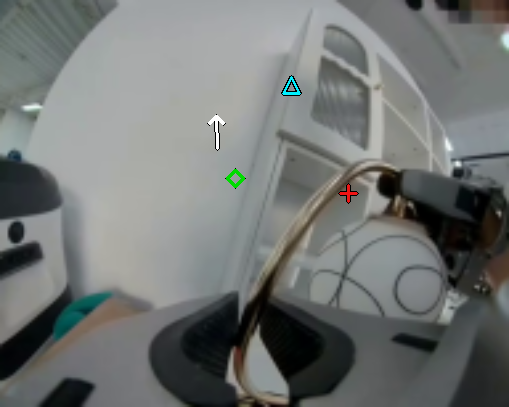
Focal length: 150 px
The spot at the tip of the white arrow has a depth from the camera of 52.3 centimetres.
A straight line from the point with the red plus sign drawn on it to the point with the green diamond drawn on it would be 36.9 centimetres long.
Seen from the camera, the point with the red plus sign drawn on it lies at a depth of 43.0 centimetres.
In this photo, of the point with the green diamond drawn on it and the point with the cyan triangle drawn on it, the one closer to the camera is the point with the cyan triangle drawn on it.
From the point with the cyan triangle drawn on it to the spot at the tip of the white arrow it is 31.6 centimetres.
